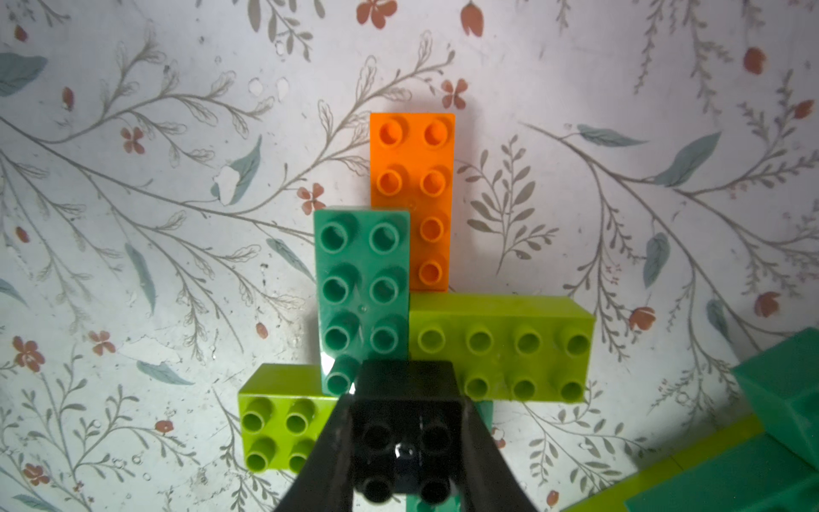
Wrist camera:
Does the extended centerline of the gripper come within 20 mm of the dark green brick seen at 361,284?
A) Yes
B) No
B) No
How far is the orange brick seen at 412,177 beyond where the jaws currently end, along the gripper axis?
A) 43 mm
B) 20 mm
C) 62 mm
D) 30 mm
A) 43 mm
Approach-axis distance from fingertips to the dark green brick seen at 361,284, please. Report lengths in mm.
18 mm.
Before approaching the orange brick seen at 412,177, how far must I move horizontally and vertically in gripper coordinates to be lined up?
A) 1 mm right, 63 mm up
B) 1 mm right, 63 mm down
A) 1 mm right, 63 mm up
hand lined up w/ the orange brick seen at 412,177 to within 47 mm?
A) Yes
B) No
B) No
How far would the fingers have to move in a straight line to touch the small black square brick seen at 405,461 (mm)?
16 mm.
